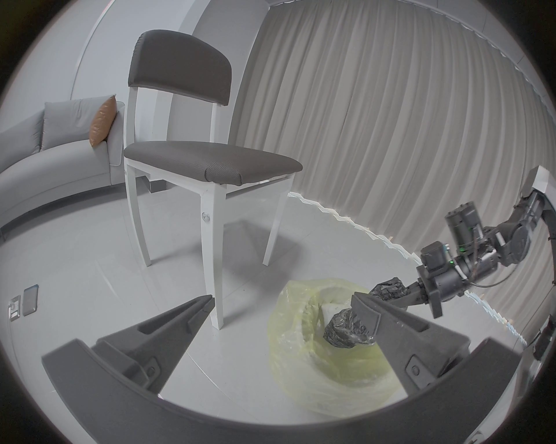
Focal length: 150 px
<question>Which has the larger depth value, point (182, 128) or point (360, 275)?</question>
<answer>Point (182, 128)</answer>
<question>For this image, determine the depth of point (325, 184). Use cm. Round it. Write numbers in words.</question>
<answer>One hundred forty-eight centimetres</answer>
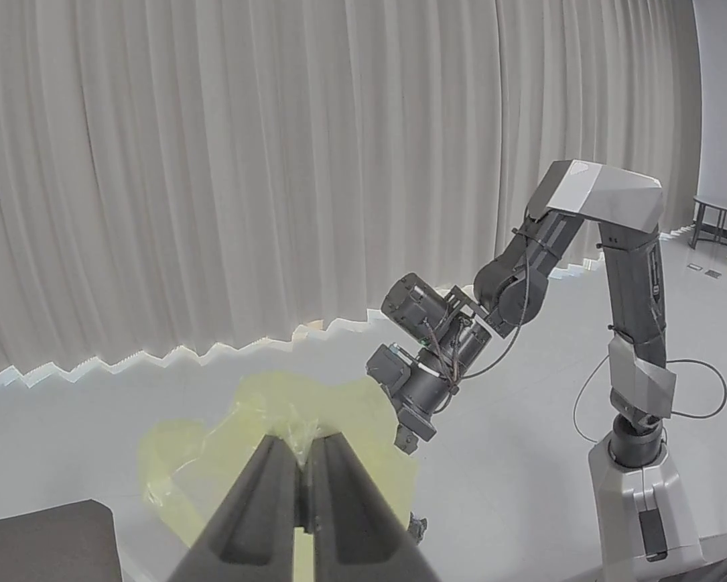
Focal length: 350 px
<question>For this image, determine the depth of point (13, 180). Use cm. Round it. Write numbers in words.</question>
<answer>Eighty-three centimetres</answer>
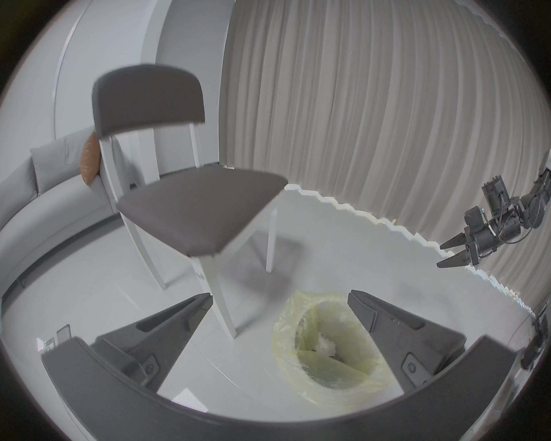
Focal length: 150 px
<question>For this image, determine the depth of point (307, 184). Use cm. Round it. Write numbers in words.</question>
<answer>One hundred fifty-three centimetres</answer>
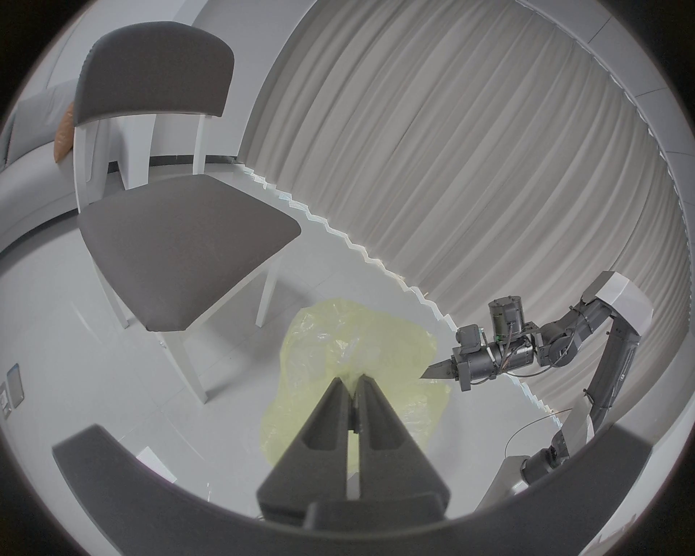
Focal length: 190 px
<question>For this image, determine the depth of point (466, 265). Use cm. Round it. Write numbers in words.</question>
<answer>One hundred twenty-one centimetres</answer>
